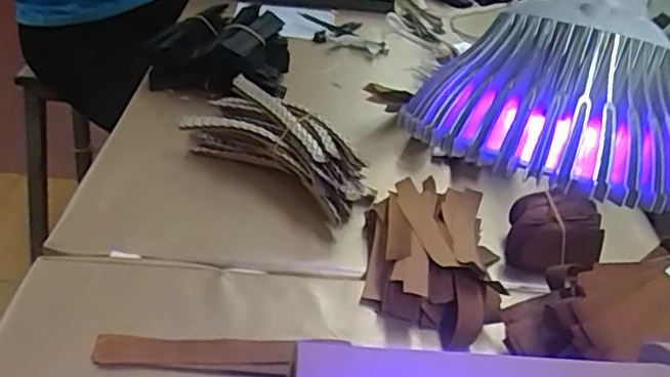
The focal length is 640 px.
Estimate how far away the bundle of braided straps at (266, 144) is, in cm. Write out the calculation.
Edge pixels: (190, 115), (364, 204)
Real span ≈ 18.5 cm
Span in the image = √((364 - 190)² + (204 - 115)²) = 195 px
Depth = focal length · real span / span in the image = 640 · 18.5 / 195 = 60.7 cm
